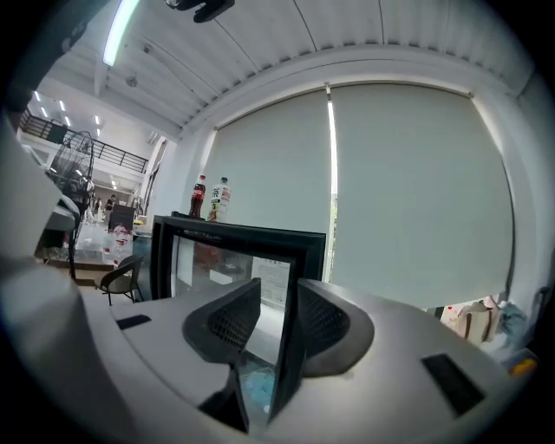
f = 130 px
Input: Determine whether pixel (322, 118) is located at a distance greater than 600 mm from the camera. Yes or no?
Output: Yes.
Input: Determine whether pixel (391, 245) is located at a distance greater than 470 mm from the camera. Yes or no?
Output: Yes.
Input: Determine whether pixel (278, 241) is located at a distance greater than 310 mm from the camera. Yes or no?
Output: No.
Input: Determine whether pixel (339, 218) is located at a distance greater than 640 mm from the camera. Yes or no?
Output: Yes.
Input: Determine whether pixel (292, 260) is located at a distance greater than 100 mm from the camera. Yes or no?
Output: Yes.
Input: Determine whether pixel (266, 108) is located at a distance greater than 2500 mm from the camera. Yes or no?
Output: No.
